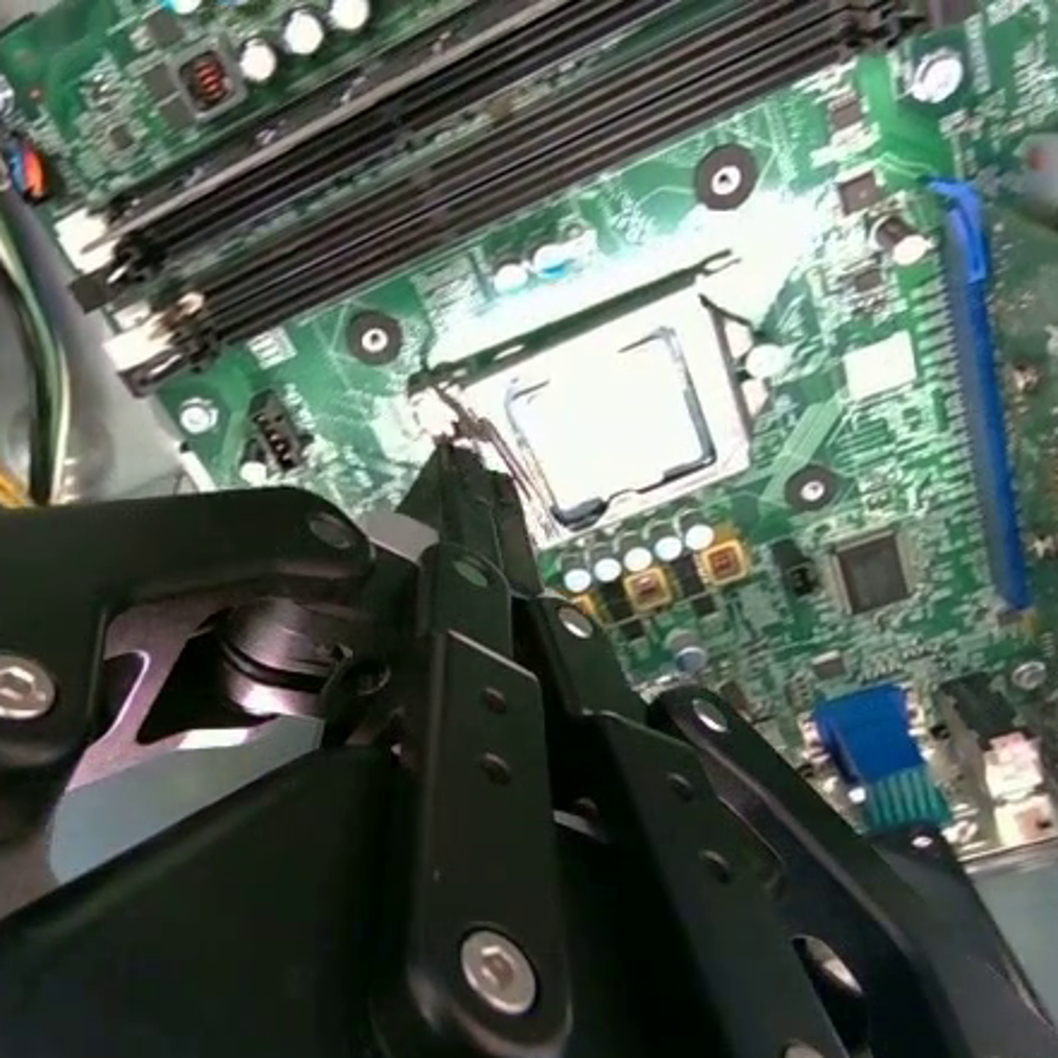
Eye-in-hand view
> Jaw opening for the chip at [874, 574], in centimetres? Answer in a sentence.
Edge to edge, the chip at [874, 574] spans 1.5 cm.
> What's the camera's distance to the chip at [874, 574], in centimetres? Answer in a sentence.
From where the picture was taken, the chip at [874, 574] is about 23.0 cm away.
